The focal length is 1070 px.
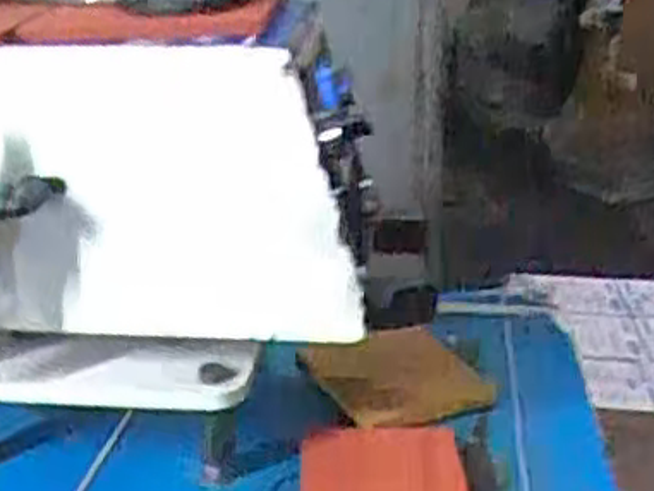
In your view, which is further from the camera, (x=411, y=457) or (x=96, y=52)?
(x=411, y=457)

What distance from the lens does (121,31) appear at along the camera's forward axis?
1.783ft

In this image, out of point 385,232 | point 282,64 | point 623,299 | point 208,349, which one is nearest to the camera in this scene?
point 282,64

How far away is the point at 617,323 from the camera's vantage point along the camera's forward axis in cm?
176.6

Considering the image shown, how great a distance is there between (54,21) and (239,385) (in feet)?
0.751

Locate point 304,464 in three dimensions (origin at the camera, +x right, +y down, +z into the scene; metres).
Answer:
(-0.013, 0.128, 0.625)

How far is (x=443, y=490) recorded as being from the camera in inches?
24.58

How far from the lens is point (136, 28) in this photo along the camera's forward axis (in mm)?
540

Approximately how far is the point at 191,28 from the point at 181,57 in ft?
0.074

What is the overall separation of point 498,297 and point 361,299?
12.03 inches

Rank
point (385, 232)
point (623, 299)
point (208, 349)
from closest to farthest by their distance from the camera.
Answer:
1. point (208, 349)
2. point (385, 232)
3. point (623, 299)

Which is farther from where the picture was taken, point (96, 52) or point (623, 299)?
point (623, 299)

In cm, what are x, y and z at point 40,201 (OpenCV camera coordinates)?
(-14.8, -2.3, 54.6)

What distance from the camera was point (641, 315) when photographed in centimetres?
180.0

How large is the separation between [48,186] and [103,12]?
0.328 feet

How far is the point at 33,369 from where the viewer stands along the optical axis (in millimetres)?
615

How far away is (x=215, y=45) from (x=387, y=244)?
0.670ft

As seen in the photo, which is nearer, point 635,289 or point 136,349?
point 136,349

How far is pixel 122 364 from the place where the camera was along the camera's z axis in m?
0.613

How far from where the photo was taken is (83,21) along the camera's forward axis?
56.5 centimetres

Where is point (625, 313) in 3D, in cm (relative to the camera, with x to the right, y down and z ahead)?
(48.4, 11.1, 179.5)

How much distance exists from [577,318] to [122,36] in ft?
4.467

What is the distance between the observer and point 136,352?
23.90 inches
